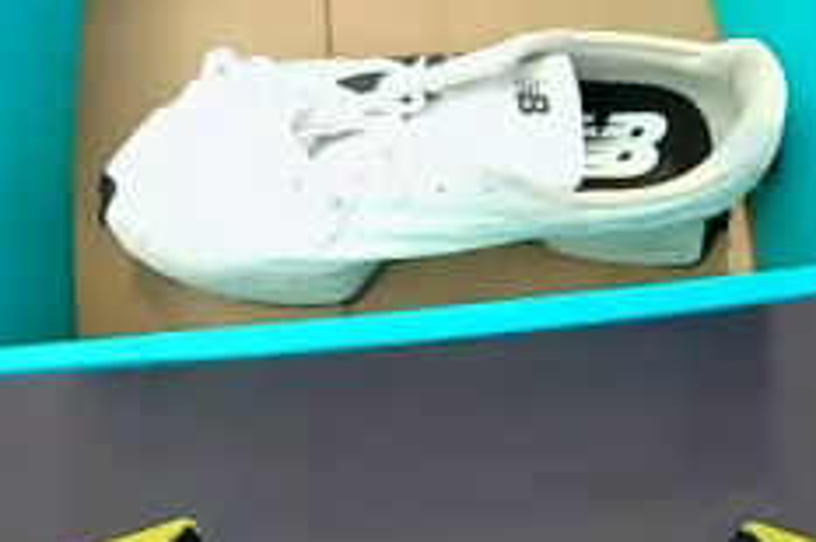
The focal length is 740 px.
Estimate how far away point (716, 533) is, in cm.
35.0
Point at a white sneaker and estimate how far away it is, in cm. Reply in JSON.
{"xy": [285, 180], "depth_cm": 26.8}
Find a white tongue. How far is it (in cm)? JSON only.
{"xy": [516, 124], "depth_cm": 25.8}
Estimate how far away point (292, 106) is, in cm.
27.0
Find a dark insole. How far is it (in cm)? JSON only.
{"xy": [642, 127], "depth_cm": 31.6}
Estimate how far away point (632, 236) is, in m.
0.323
